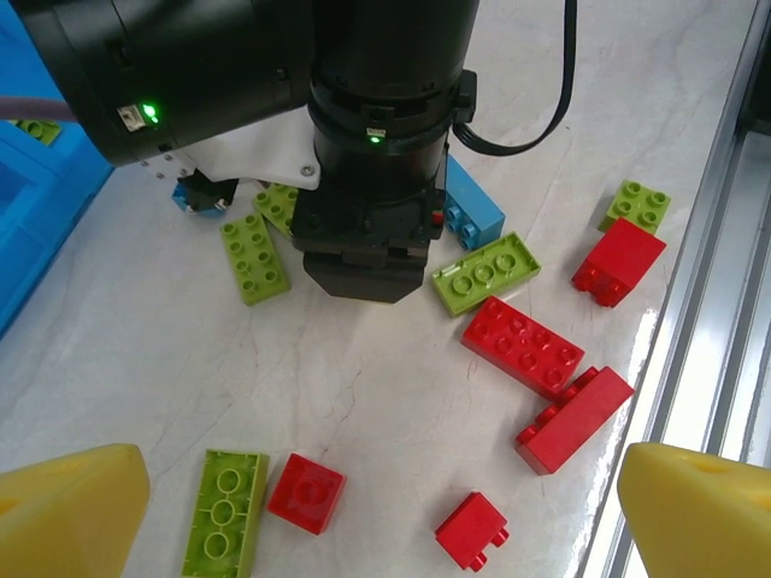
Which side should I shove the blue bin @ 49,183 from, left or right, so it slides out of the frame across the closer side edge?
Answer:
right
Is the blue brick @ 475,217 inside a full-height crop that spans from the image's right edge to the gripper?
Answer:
yes
